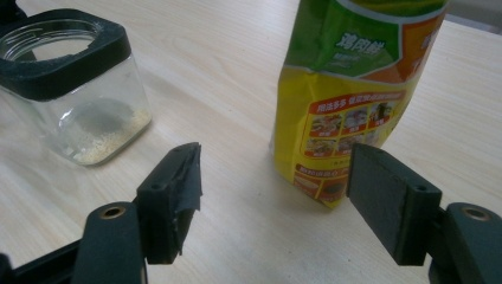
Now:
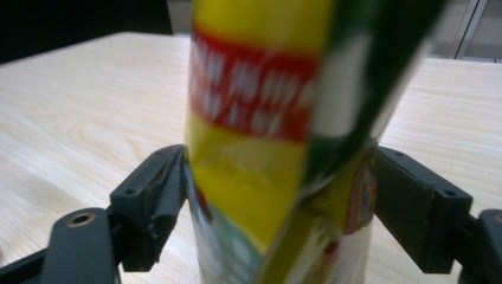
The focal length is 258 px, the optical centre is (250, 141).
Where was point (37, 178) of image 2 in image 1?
[153, 74]
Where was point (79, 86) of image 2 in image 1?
[159, 1]
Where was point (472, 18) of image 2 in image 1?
out of view
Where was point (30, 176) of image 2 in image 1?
[147, 72]
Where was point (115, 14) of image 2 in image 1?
out of view
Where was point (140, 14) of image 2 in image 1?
out of view
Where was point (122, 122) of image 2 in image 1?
[206, 41]
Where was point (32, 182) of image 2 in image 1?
[150, 77]
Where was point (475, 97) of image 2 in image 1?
out of view
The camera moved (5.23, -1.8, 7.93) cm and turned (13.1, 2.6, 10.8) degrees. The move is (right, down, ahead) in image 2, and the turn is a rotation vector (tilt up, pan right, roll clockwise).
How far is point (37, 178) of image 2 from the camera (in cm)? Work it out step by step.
Same point in image 1: (153, 74)
Lens distortion: small
Corrected for the turn = (153, 74) rotated by (-13.1, -2.6, -10.8) degrees = (137, 154)
Shift in x = 137 - 37 = 100 px
Pixels from centre = 137 - 250 = -113 px
Depth = (focal length * move right - pixels from centre * move ahead) / shift = (258 * 5.23 - (-113) * 7.93) / 100 = (1349.34 - (-896.09)) / 100 = 2245.43 / 100 = 22.5 cm
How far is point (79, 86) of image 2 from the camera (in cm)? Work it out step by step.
Same point in image 1: (159, 1)
Lens distortion: small
Corrected for the turn = (159, 1) rotated by (-13.1, -2.6, -10.8) degrees = (136, 87)
Shift in x = 136 - 79 = 57 px
Pixels from centre = 136 - 250 = -114 px
Depth = (focal length * move right - pixels from centre * move ahead) / shift = (258 * 5.23 - (-114) * 7.93) / 57 = (1349.34 - (-904.02)) / 57 = 2253.36 / 57 = 39.5 cm
